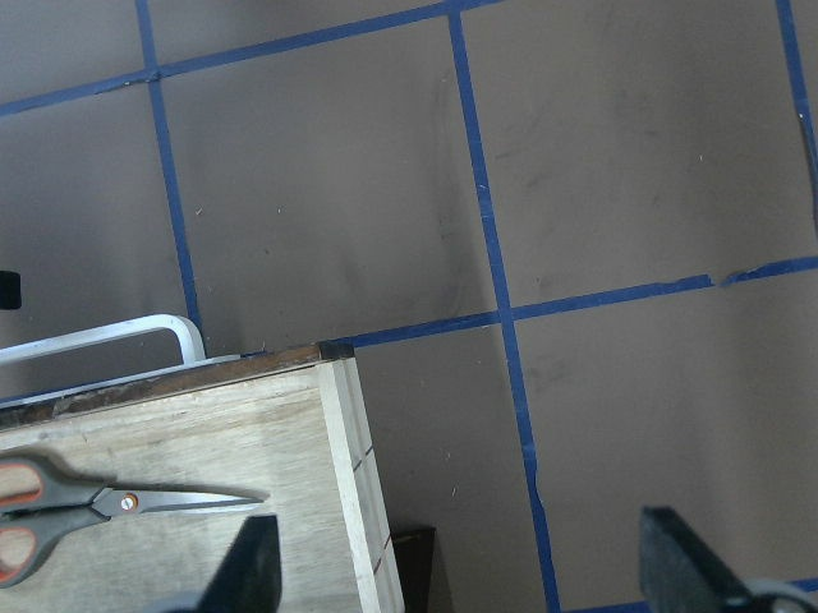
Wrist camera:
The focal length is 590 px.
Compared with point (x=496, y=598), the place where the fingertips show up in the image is higher.
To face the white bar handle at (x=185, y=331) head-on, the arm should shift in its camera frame up.
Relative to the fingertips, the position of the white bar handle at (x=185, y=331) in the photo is higher.
